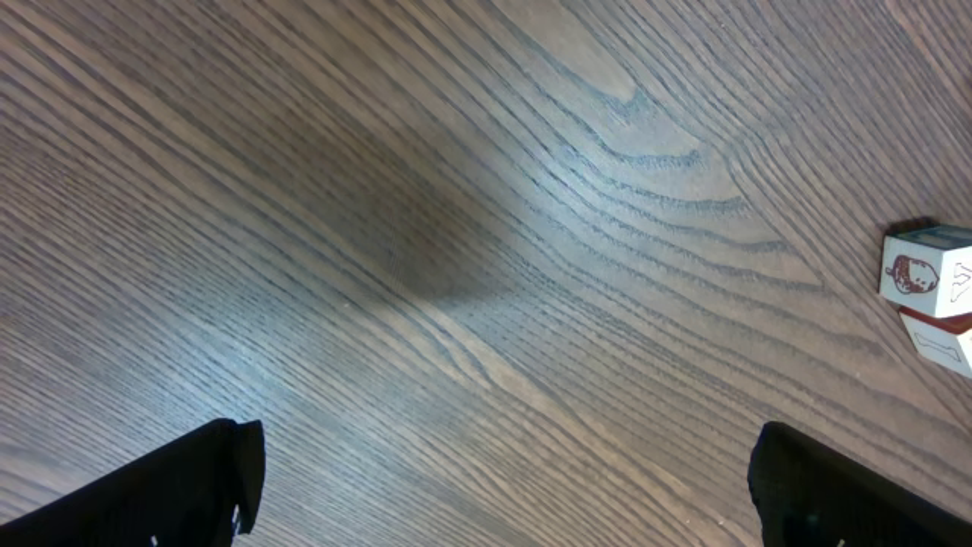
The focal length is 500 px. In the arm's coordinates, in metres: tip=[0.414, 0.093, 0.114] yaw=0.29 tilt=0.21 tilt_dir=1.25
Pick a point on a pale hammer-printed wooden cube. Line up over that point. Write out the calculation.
Pale hammer-printed wooden cube: at (927, 263)
Spot straight below the gripper: (451, 272)
Gap right in the picture ~ 0.202 m
Gap up in the picture ~ 0.006 m
Picture right, in the arm's axes = (cos(yaw), sin(yaw)) = (cos(0.29), sin(0.29)) = (0.958, 0.286)
Picture up, in the arm's axes = (-sin(yaw), cos(yaw)) = (-0.286, 0.958)
Move = gap right * picture right + gap up * picture up = 0.202 * (0.958, 0.286) + 0.006 * (-0.286, 0.958) = (0.192, 0.064) m
Goal = tip + move = (0.414, 0.093) + (0.192, 0.064) = (0.606, 0.157) m
Length of the move = sqrt(0.192**2 + 0.064**2) = 0.202 m
Lined up before moving (within 0.02 m)? 0.202 >= 0.02, so no
